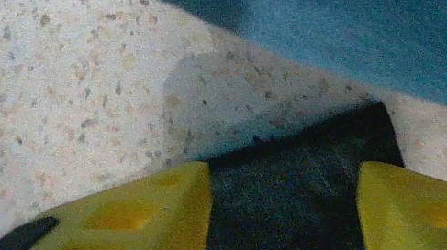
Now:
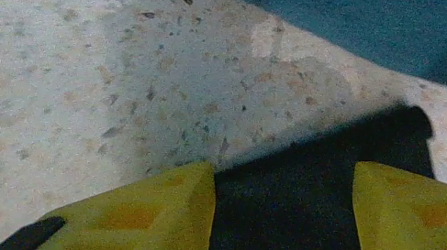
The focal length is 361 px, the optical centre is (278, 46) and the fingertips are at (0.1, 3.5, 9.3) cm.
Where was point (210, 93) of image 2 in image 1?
[172, 88]
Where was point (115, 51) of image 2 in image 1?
[84, 50]
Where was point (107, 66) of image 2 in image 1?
[79, 63]
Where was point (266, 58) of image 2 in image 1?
[221, 53]
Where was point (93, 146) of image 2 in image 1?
[73, 135]
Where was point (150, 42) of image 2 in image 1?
[114, 41]
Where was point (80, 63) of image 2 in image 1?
[57, 61]
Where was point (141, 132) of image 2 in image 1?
[113, 123]
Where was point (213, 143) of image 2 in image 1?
[178, 134]
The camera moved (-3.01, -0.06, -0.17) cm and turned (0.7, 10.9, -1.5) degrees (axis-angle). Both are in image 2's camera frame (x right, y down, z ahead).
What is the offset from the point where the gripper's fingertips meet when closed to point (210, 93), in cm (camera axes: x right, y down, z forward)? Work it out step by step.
In image 1: (172, 88)
Lens distortion: small
With the camera's turn undone = (172, 88) rotated by (-0.7, -10.9, 1.5) degrees = (90, 92)
Disparity in x = 90 - 210 = -120 px
Pixels from centre = 90 - 278 = -188 px
Depth = (focal length * move right - pixels from centre * move ahead) / disparity = (361 * (-3.01) - (-188) * (-0.17)) / (-120) = (-1086.61 - 31.96) / (-120) = -1118.57 / (-120) = 9.3 cm
Right of the camera = (x - centre x) * depth / focal length = (210 - 278) * 9.3 / 361 = -1.8 cm
Down from the camera = (y - centre y) * depth / focal length = (93 - 46) * 9.3 / 361 = 1.2 cm
From the fingertips = (right, down, depth) - fingertips = (-1.8, 1.2, 9.3) - (0.1, 3.5, 9.3) = (-1.9, -2.3, 0.0) cm
Between the fingers? no
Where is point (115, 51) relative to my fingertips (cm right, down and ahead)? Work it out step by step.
In image 1: (84, 50)
Lens distortion: small
With the camera's turn undone = (84, 50) rotated by (-0.7, -10.9, 1.5) degrees = (-16, 49)
Disparity in x = -16 - 115 = -131 px
Pixels from centre = -16 - 278 = -294 px
Depth = (focal length * move right - pixels from centre * move ahead) / disparity = (361 * (-3.01) - (-294) * (-0.17)) / (-131) = (-1086.61 - 49.98) / (-131) = -1136.59 / (-131) = 8.7 cm
Right of the camera = (x - centre x) * depth / focal length = (115 - 278) * 8.7 / 361 = -3.9 cm
Down from the camera = (y - centre y) * depth / focal length = (51 - 46) * 8.7 / 361 = 0.1 cm
From the fingertips = (right, down, depth) - fingertips = (-3.9, 0.1, 8.7) - (0.1, 3.5, 9.3) = (-4.0, -3.4, -0.6) cm
Between the fingers? no
